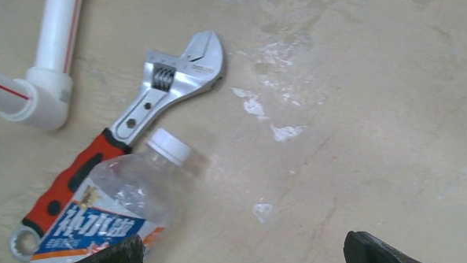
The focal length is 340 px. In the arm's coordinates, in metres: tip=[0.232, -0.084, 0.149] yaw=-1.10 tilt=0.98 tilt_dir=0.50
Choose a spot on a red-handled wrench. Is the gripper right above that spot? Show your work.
Red-handled wrench: pixel (137, 113)
Where the gripper would land: (264, 234)
Offset right in the image ≈ -0.109 m
Offset up in the image ≈ 0.101 m
Image right, in the arm's axes = (cos(yaw), sin(yaw)) = (cos(-1.10), sin(-1.10)) = (0.454, -0.891)
Image up, in the arm's axes = (-sin(yaw), cos(yaw)) = (0.891, 0.454)
Move = offset right × image right + offset up × image up = -0.109 × (0.454, -0.891) + 0.101 × (0.891, 0.454) = (0.041, 0.143) m
Target = tip + move = (0.232, -0.084) + (0.041, 0.143) = (0.273, 0.059) m
Length of the move = √(0.041² + 0.143²) = 0.149 m
Lined up (within 0.02 m)? 0.149 ≥ 0.02, so no
